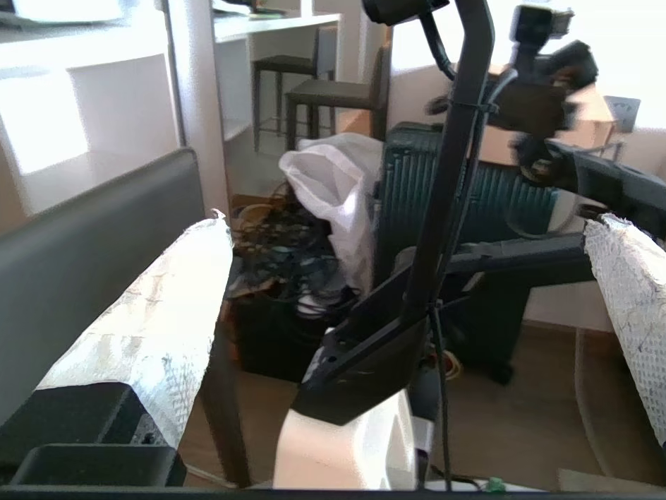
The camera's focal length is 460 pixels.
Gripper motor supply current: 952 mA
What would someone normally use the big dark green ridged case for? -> Carrying belongings when travelling
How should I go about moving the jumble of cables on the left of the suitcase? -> Untangle them gently, without yanking
Estimate the camera's range to the dark grey leather-backed bar stool seen at column 23, row 277. -> 37.3 centimeters
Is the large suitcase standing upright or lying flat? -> Standing upright
How far is the point at column 392, row 364 from me, looking through this camera? -> 30.9 centimeters
Which lies at the greater depth: the point at column 545, row 221 or the point at column 24, row 287? -> The point at column 545, row 221
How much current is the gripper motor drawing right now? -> The gripper motor is drawing 952 mA.
